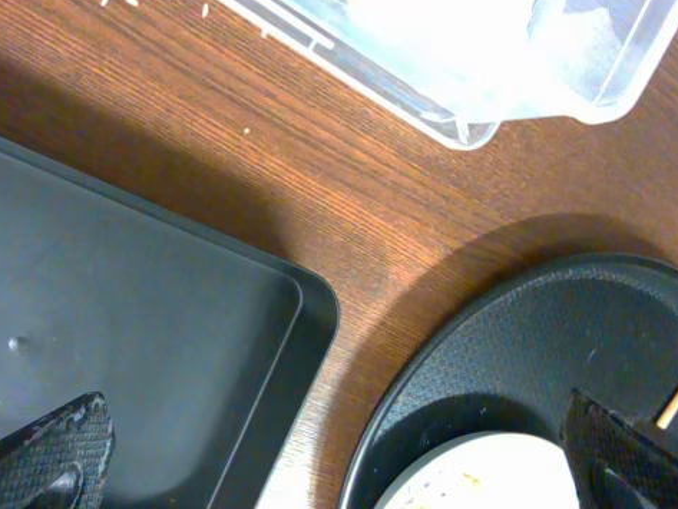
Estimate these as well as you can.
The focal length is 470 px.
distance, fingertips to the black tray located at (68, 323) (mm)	192
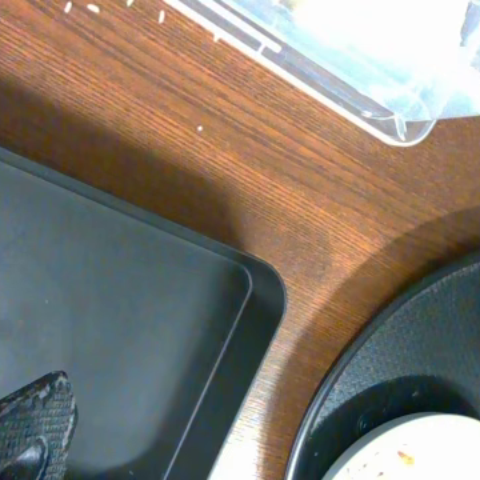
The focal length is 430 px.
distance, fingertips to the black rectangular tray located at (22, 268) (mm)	193
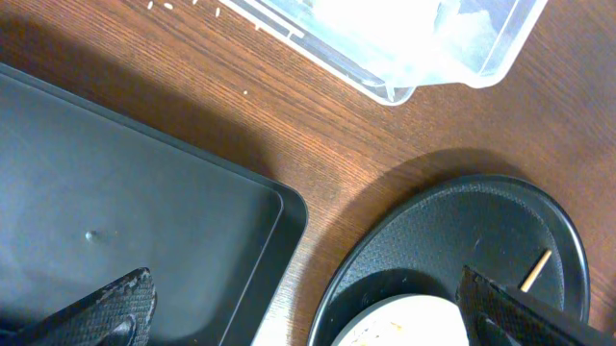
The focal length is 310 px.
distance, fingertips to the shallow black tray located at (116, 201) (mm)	193
